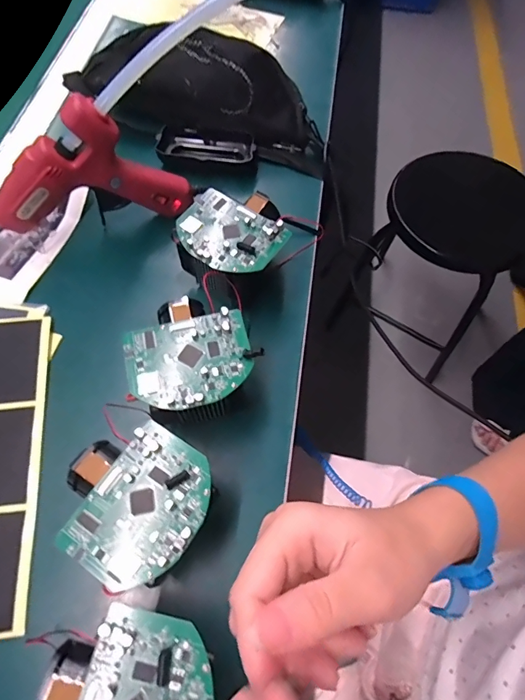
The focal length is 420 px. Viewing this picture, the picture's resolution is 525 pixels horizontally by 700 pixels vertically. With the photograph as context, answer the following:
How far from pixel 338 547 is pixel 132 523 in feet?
0.48

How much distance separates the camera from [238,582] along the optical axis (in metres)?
0.17

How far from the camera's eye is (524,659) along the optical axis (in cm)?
24.4

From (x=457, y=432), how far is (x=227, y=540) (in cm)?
95.1

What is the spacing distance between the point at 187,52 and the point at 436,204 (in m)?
0.87

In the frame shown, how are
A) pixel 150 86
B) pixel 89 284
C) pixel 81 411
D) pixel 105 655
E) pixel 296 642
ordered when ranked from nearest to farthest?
pixel 296 642, pixel 105 655, pixel 81 411, pixel 89 284, pixel 150 86

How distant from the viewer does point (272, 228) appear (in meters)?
0.36

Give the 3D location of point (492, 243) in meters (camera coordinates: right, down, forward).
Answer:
(0.625, -0.290, 1.128)

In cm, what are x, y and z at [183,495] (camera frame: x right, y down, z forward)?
(-5.1, 9.4, 26.8)

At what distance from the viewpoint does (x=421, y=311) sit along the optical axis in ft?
4.41

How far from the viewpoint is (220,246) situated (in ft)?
1.18

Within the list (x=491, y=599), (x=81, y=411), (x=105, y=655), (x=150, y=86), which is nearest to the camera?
(x=105, y=655)

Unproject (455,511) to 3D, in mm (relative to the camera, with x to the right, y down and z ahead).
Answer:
(96, 80, 207)

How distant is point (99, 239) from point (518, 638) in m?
0.49

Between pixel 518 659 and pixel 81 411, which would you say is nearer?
pixel 518 659

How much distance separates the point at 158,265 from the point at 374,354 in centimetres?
84.5

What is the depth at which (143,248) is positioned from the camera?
1.489 feet

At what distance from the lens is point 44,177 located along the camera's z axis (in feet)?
1.20

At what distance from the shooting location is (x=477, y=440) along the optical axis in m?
1.08

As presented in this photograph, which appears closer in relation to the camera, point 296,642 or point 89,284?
point 296,642

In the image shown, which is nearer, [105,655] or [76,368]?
[105,655]

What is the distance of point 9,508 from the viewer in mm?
319

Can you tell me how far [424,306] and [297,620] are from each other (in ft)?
4.34
